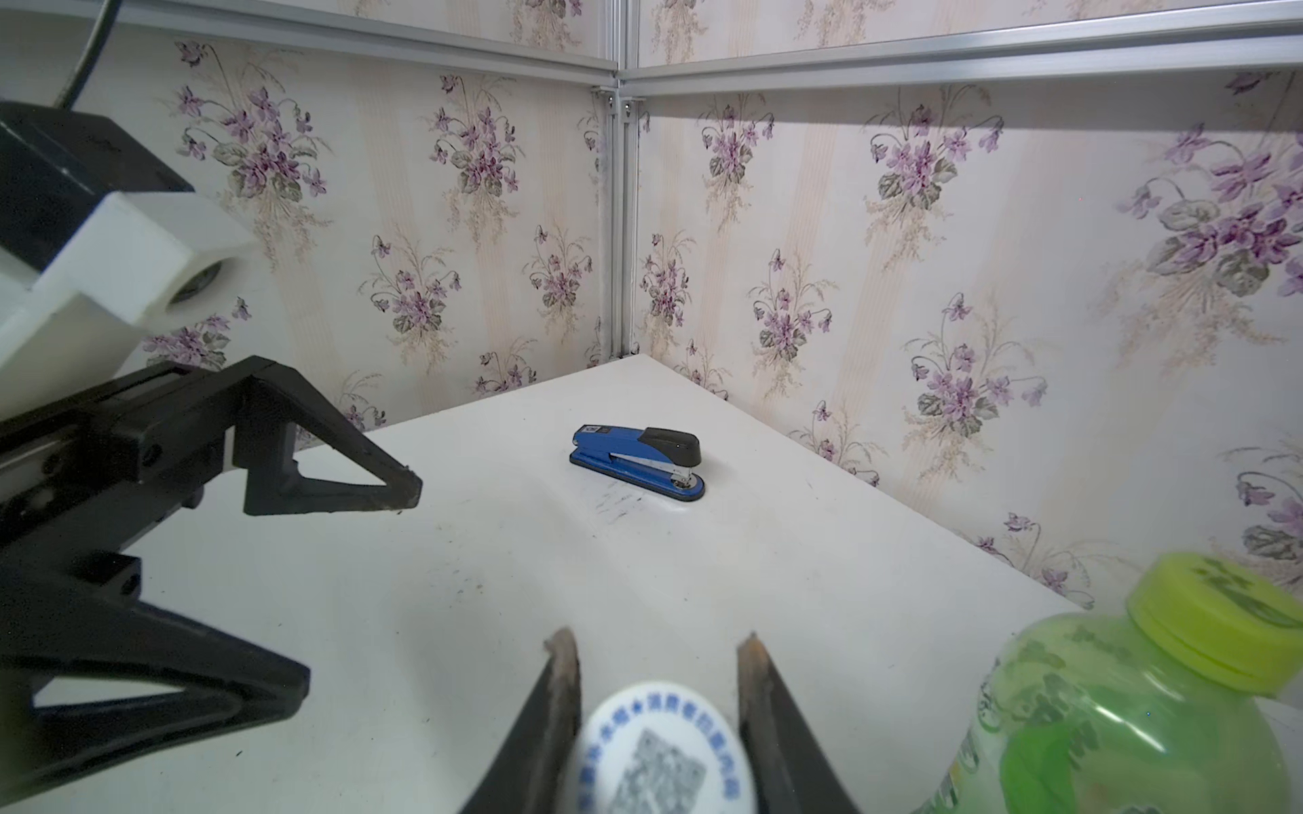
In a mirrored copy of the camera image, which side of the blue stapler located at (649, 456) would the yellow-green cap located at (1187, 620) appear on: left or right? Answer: left
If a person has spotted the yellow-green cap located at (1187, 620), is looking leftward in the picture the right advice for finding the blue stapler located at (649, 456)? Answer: yes
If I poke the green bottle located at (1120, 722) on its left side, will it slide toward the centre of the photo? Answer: no
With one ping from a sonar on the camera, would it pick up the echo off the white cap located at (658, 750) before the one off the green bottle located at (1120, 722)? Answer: yes
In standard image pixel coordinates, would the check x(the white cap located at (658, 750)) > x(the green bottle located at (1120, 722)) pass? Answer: no
